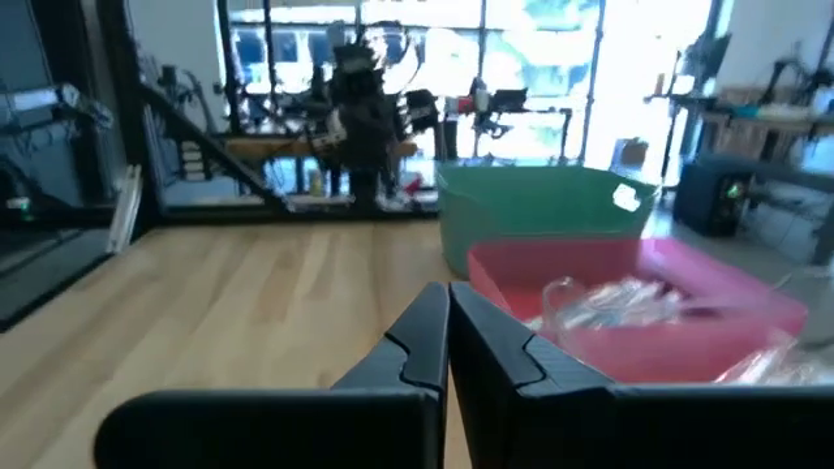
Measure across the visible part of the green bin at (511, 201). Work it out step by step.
Real span ~ 24.9 cm
Edges: (440, 220), (645, 222)
Span in pixels = sqrt((645 - 440)**2 + (222 - 220)**2) = 205 px
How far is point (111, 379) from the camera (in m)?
0.36
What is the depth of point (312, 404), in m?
0.04
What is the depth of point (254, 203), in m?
0.78
